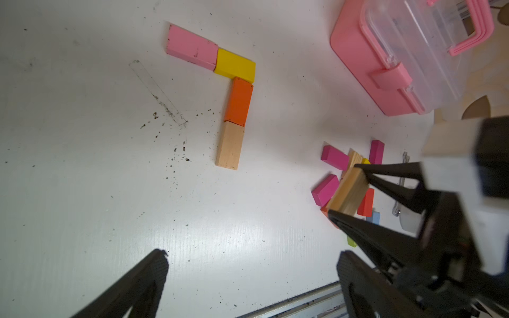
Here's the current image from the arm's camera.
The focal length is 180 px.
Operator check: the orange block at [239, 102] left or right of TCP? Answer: Left
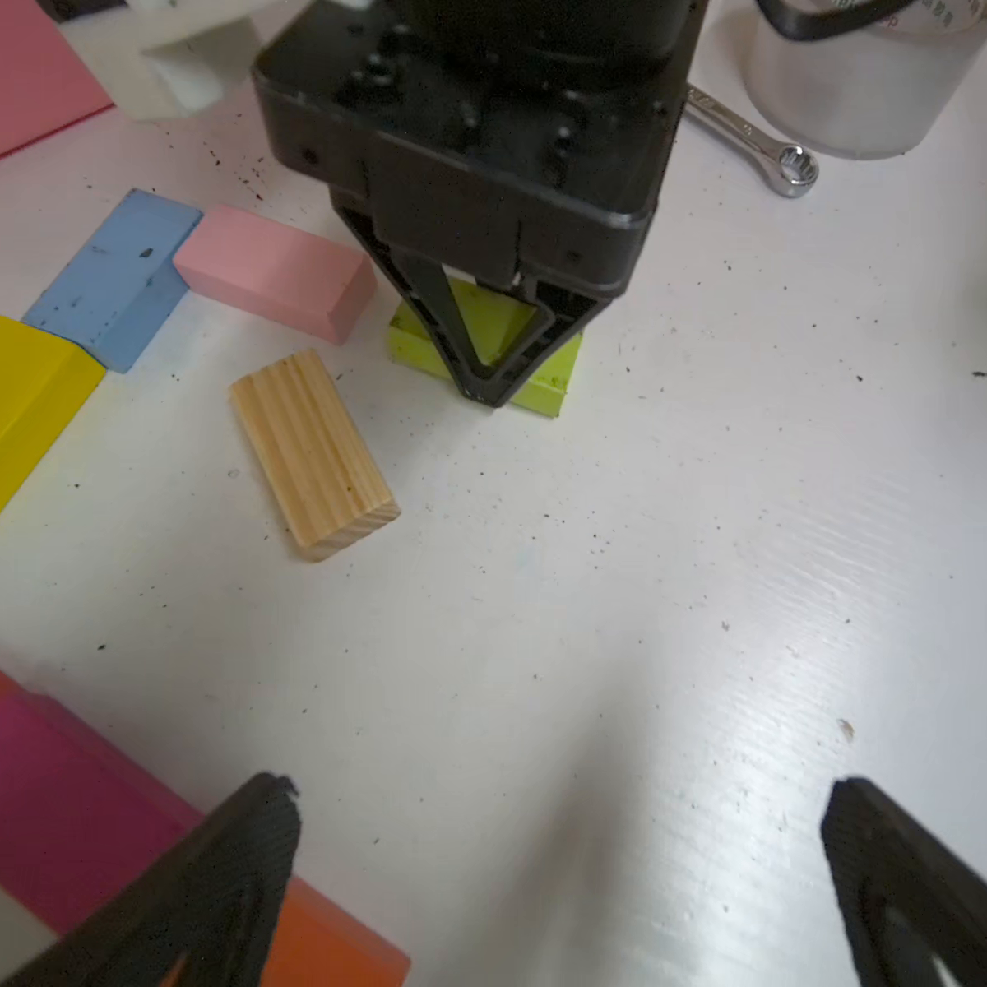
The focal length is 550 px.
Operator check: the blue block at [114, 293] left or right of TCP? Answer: Left
